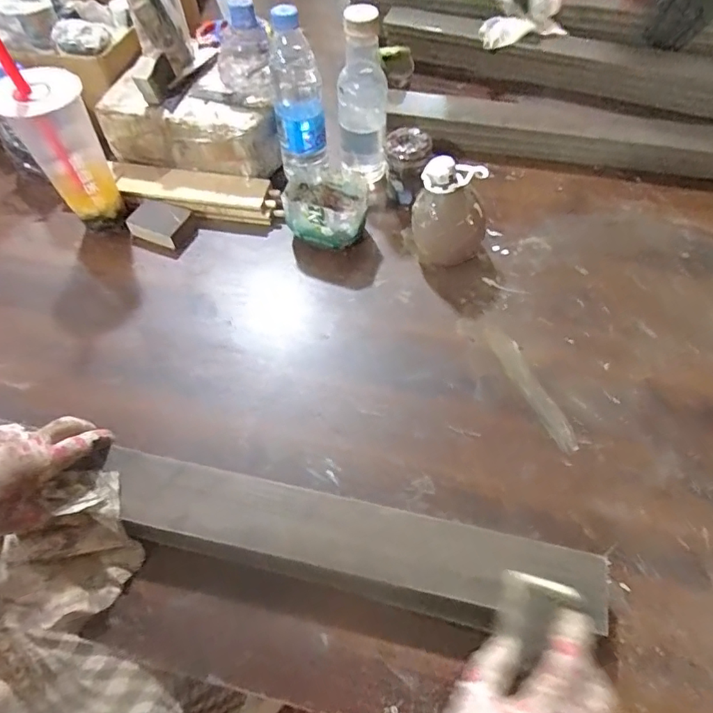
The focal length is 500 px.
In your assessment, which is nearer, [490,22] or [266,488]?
[266,488]

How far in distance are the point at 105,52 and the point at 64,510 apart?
614 mm

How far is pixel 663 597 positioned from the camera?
1.389 feet

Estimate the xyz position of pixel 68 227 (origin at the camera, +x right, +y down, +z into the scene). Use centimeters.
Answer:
(-38.4, -17.1, 70.1)

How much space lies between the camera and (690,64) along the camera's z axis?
0.801 metres

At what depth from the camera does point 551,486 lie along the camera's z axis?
482 millimetres

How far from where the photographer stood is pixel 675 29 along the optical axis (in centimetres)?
79.7

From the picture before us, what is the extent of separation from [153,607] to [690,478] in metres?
0.527

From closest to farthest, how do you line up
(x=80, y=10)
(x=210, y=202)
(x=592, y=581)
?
(x=592, y=581) < (x=210, y=202) < (x=80, y=10)

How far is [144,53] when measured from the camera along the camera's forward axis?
0.712 metres

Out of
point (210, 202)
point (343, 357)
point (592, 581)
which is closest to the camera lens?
point (592, 581)

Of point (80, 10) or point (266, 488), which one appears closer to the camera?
point (266, 488)

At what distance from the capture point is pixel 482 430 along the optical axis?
1.683ft

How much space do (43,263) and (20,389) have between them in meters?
0.182

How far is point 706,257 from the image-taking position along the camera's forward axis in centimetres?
63.2

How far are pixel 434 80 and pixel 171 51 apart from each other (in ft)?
1.331

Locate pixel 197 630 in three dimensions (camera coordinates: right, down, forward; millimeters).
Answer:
(-137, 237, 428)

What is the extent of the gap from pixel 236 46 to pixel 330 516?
0.632 metres

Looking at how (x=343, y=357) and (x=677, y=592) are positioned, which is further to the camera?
(x=343, y=357)

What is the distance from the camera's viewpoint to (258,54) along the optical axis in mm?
675

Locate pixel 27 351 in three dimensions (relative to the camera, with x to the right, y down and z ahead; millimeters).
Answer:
(-377, -4, 598)

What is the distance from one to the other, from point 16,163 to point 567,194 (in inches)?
30.69

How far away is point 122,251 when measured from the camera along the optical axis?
2.199ft
